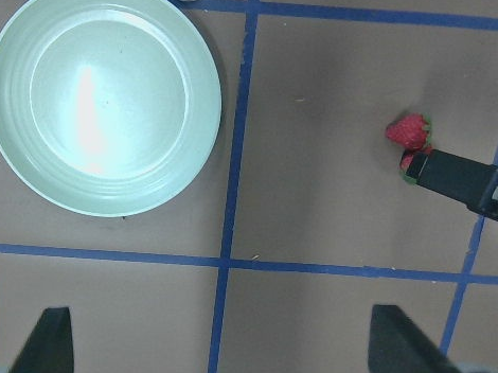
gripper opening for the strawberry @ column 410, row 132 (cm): 3.5
